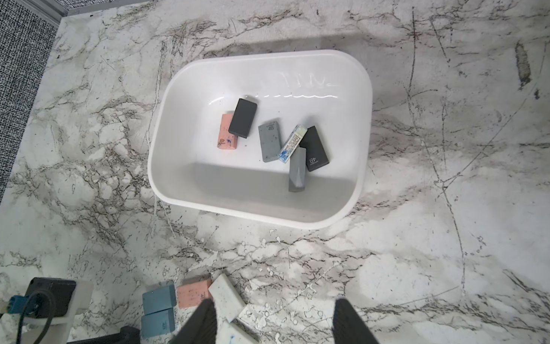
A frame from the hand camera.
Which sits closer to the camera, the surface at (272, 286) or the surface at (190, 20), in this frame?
The surface at (272, 286).

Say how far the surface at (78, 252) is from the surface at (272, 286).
Approx. 13.1 inches.

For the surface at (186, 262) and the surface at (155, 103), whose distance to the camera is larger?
The surface at (155, 103).

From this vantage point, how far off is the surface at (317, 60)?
Approx. 10.2 inches.

